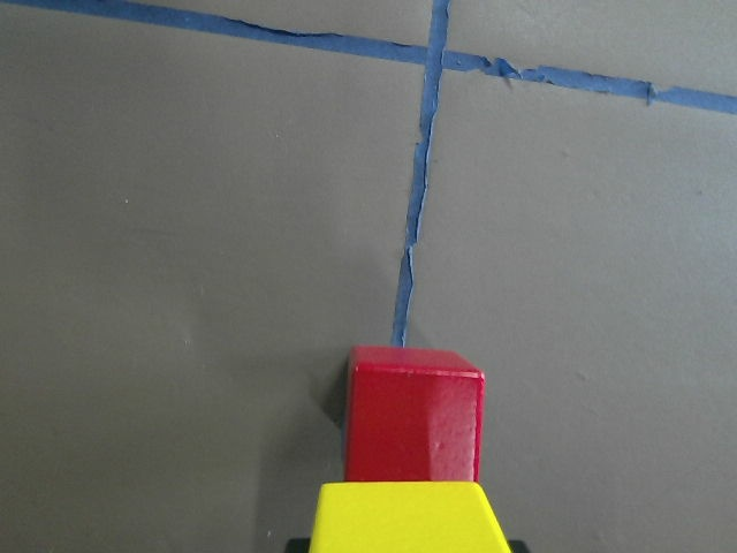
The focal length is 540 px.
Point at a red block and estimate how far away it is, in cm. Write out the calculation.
Pixel: (416, 400)
Endpoints: (347, 412), (481, 419)
Size in pixels = sqrt((481 - 347)^2 + (419 - 412)^2) = 134 px
True size ≈ 5.3 cm
Distance = focal length * true size / size in pixels = 540 * 5.3 / 134 = 21.4 cm
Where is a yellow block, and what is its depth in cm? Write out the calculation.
Pixel: (364, 517)
Endpoints: (316, 517), (494, 517)
Size in pixels = 494 - 316 = 178 px
True size ≈ 4.9 cm
Distance = focal length * true size / size in pixels = 540 * 4.9 / 178 = 14.9 cm
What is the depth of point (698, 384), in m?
0.312
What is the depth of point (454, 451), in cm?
21.0
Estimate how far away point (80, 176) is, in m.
0.284
